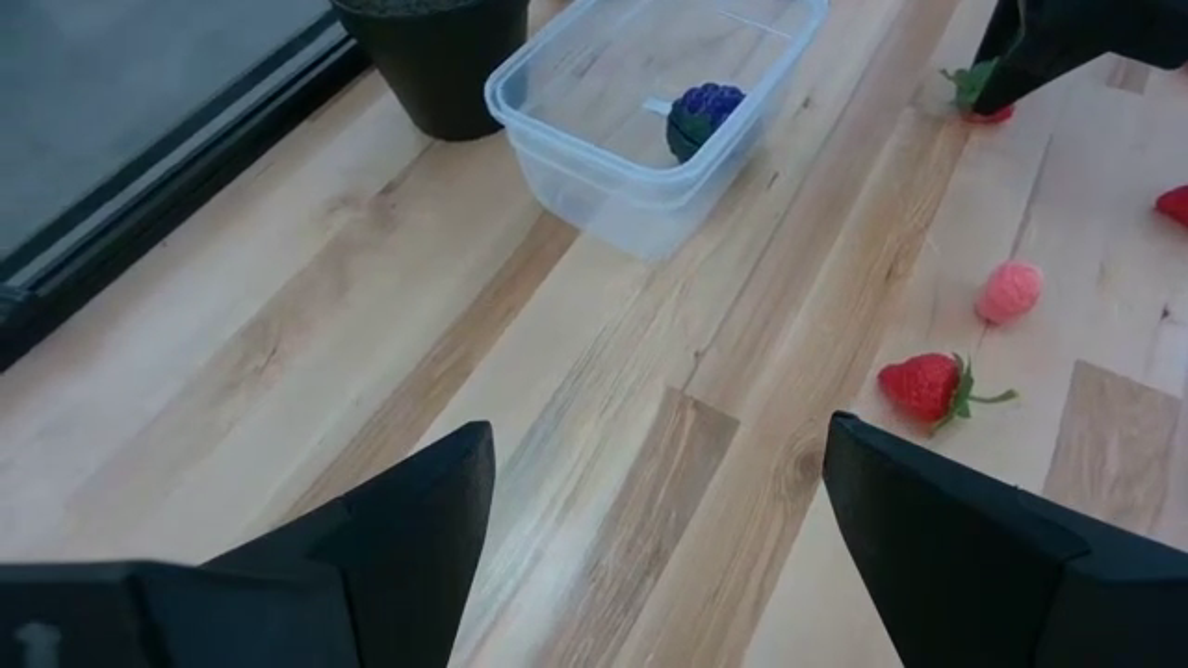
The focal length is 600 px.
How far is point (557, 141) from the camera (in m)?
0.276
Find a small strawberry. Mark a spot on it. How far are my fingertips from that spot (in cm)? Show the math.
Where the fingertips would meet: pixel (655, 445), depth ≈ 11.0 cm
Small strawberry: pixel (925, 383), depth ≈ 27.3 cm
Forward = object depth - fingertip depth = 27.3 - 11.0 = 16.3 cm
Right of the fingertips ≈ 13.8 cm
Down from the fingertips ≈ 0.1 cm
Distance = √(forward² + right² + down²) = √(16.3² + 13.8² + 0.1²) = 21.4 cm
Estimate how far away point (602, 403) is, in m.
0.301
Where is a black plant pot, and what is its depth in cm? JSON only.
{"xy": [439, 43], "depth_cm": 32.3}
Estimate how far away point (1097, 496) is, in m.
0.266
